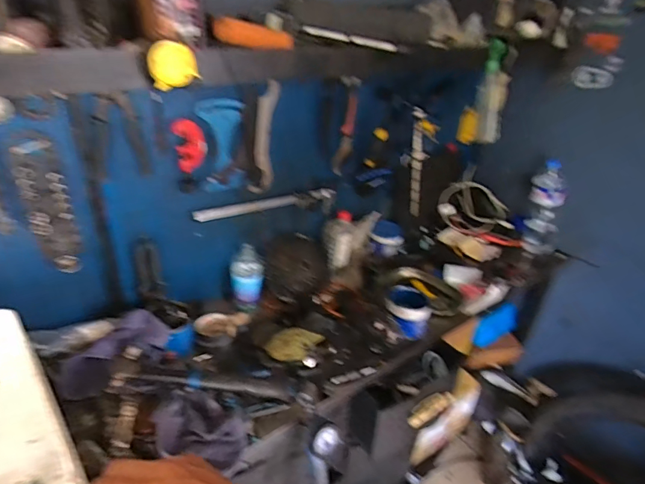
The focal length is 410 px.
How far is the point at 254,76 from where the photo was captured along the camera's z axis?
0.657 meters

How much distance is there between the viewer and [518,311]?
4.932ft

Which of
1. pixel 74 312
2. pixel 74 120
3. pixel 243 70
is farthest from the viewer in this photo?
pixel 74 312

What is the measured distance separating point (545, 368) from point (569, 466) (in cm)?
31.7

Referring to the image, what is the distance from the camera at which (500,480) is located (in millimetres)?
1500

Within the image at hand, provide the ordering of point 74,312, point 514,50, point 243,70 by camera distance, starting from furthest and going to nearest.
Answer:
1. point 514,50
2. point 74,312
3. point 243,70

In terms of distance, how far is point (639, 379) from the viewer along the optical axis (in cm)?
129.6

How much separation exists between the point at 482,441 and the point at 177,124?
5.389ft

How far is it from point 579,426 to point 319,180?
4.057 feet

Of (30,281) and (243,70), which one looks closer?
(243,70)

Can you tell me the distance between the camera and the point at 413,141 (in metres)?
1.254

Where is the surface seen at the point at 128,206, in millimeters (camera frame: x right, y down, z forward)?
(-382, -69, 818)

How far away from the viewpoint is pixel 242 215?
3.292 ft

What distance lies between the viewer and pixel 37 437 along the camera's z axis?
2.012ft

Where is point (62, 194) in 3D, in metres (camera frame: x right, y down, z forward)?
(-0.454, -0.084, 0.725)

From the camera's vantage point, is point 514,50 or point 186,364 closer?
point 186,364

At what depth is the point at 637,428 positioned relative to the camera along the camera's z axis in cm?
122.3

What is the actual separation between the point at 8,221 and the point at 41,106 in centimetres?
20.1

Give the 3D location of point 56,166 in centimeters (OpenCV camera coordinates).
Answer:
(-47.1, -13.4, 73.5)

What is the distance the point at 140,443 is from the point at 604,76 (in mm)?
1483

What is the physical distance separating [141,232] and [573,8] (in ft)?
4.375

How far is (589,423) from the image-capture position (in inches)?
54.66

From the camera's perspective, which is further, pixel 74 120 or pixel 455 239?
pixel 455 239
